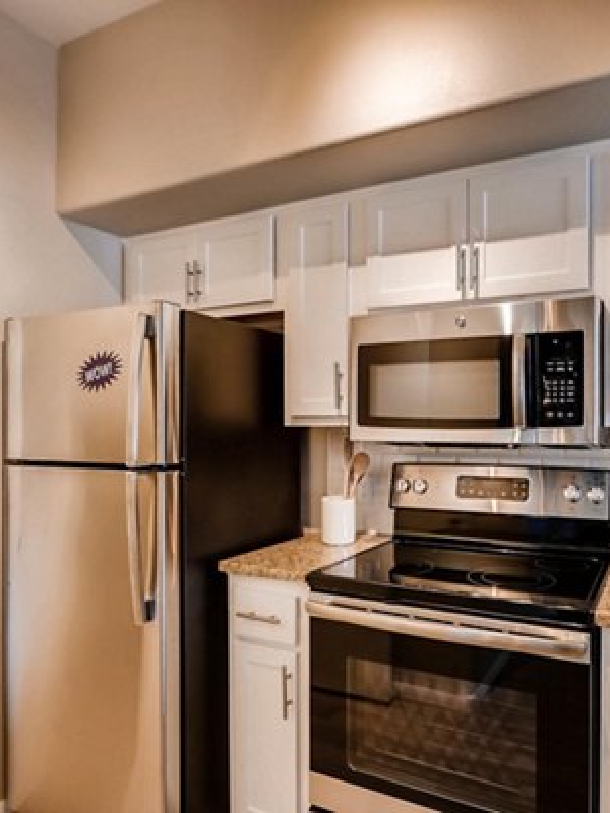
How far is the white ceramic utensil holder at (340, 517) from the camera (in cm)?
213.1
